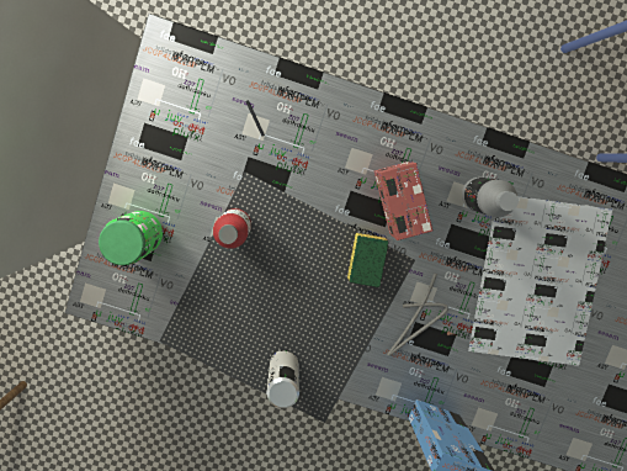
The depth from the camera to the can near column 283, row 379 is 0.90 m.
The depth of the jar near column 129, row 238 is 0.87 m.
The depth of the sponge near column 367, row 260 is 0.98 m.
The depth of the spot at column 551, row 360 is 1.06 m.
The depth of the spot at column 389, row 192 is 0.92 m.
